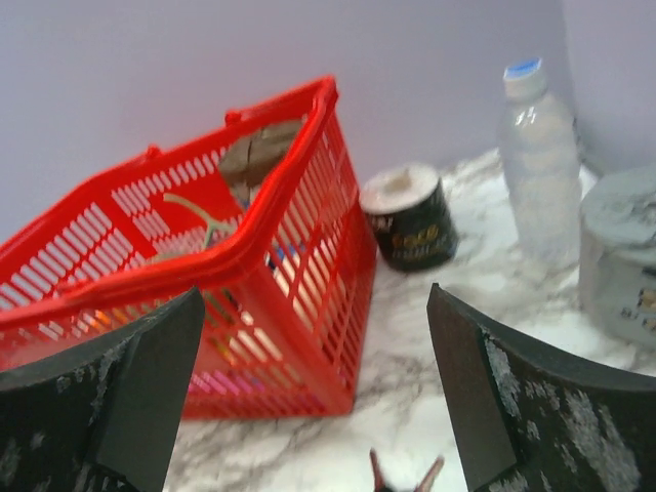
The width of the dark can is 3.5in.
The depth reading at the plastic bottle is 13.3in.
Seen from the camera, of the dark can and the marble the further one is the dark can.
